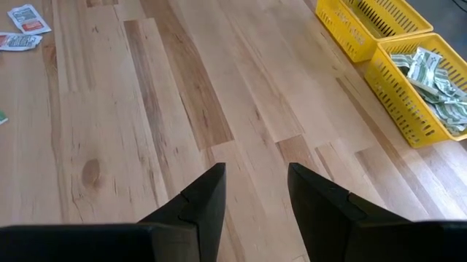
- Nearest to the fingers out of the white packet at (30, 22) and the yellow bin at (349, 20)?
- the yellow bin
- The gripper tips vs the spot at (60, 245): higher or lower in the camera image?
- higher
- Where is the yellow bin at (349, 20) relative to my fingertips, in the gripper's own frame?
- right: 5.9 inches, then up: 3.5 inches, then forward: 11.2 inches
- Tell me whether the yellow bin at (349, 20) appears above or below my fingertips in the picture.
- above
